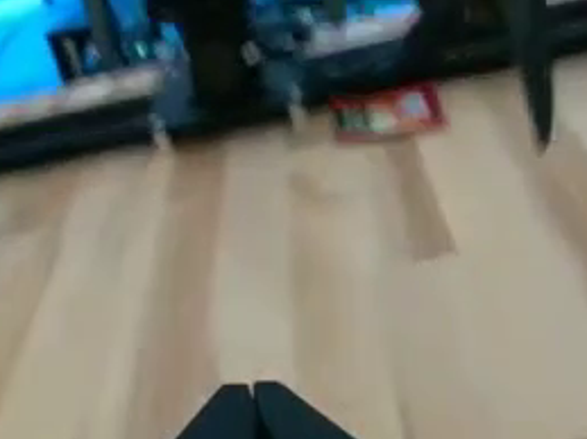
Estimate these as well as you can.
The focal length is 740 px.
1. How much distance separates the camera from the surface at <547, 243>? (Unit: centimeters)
39.5 cm
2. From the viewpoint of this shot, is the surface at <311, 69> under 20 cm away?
no
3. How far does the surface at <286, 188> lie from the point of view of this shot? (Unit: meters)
0.494 m
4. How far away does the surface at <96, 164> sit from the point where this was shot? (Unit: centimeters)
58.8 cm
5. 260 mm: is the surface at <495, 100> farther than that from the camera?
yes
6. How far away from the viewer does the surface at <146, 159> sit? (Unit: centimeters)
57.7 cm
